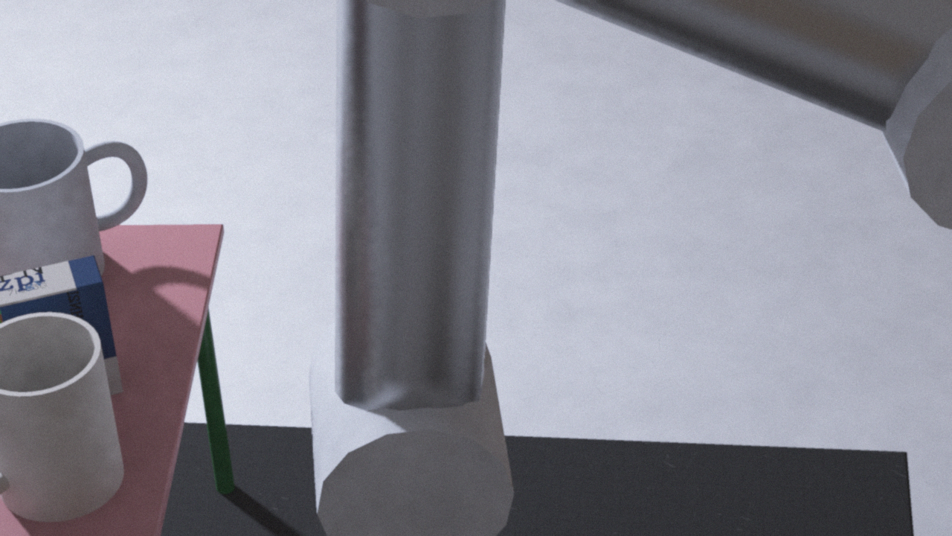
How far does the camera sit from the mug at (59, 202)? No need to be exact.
1244 mm
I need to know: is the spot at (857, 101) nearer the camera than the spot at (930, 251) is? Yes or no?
Yes
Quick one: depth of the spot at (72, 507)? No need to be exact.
1133 mm
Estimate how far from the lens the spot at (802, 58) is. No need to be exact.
983 mm
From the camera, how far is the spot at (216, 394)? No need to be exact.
1384 mm
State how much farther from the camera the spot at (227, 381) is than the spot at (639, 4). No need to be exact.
1586 mm
